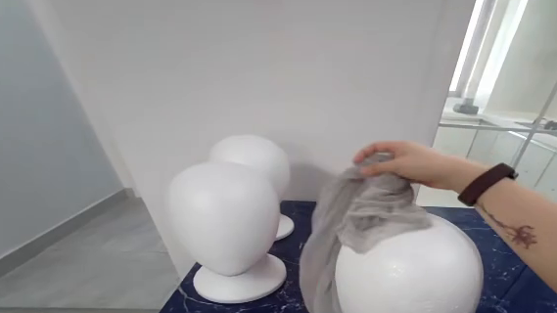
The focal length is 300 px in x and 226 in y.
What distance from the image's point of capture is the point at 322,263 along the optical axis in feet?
1.165

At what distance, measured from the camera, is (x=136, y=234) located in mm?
2011

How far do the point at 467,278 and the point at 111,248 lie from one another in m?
2.154

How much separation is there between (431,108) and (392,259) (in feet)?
2.061

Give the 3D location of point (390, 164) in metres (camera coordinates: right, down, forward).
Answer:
(0.124, 0.008, 0.339)

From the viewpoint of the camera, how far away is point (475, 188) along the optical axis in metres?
0.265

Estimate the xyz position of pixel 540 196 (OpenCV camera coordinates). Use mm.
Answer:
(222, 37, 219)

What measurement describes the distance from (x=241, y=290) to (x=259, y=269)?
0.174 ft

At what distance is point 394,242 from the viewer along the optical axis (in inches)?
9.80

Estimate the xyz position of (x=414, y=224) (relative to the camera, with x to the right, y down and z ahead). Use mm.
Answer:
(123, 78, 254)

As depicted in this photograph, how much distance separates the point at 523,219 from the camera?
0.220 m

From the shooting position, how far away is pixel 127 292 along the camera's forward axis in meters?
1.491

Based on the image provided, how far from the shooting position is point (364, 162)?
0.383m

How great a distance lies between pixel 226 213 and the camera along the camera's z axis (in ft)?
1.448

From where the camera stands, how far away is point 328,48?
1.038 metres

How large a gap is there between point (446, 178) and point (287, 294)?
0.388 m
